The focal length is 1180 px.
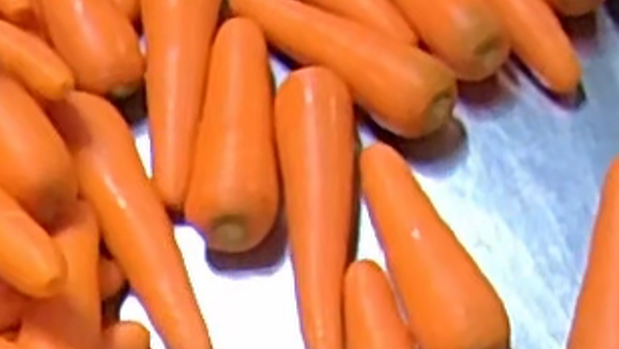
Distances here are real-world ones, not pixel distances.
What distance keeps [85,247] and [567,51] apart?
0.308 meters

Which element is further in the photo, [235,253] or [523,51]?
[523,51]

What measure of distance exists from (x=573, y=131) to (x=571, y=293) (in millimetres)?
109

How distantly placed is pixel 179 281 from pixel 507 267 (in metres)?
0.176

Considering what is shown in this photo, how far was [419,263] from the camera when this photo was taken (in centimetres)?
58.1

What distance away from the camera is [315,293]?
24.02 inches

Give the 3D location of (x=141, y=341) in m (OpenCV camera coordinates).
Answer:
(-0.086, 0.086, 0.604)

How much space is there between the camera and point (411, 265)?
1.914ft

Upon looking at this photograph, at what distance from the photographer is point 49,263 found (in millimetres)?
509

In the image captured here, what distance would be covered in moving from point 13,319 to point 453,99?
10.67 inches

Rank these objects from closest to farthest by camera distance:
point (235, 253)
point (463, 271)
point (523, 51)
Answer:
point (463, 271)
point (235, 253)
point (523, 51)

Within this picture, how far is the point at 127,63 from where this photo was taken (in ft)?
2.258

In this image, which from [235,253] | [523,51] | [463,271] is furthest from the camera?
[523,51]

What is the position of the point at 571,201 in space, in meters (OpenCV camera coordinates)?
(0.146, 0.015, 0.658)

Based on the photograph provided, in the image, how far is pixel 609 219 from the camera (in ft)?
2.065

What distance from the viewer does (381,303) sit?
0.588 m

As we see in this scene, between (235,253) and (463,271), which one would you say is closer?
(463,271)

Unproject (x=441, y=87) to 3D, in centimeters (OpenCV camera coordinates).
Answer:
(7.5, -4.9, 66.9)

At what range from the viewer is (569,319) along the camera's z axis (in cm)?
61.0

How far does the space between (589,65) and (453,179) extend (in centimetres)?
11.5

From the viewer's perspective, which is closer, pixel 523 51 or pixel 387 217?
pixel 387 217

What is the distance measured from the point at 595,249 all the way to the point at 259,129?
19.3 cm

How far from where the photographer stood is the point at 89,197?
2.040 ft
